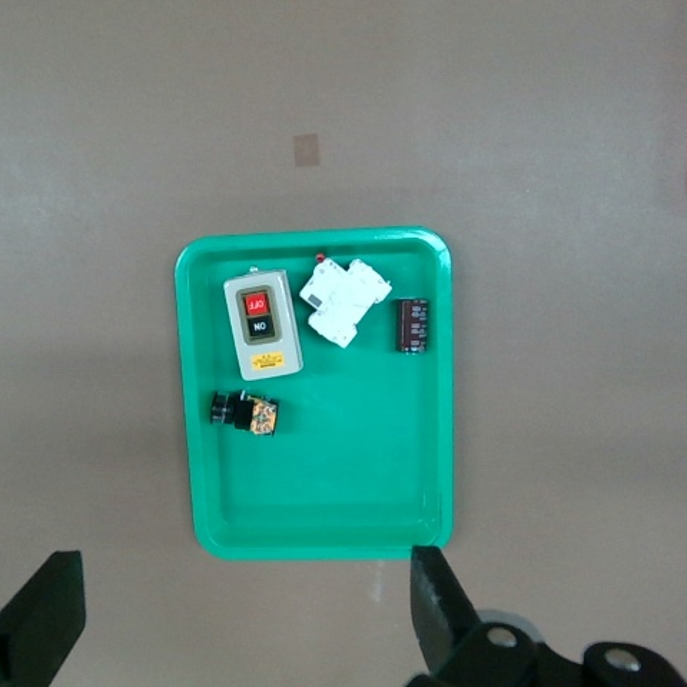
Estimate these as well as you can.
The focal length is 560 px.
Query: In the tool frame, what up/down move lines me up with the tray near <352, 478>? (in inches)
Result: It's 4 inches down.
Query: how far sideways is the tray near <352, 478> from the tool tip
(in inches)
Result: It comes to 3 inches to the right.
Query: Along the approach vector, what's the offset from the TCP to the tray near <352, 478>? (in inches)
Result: 16 inches or so.
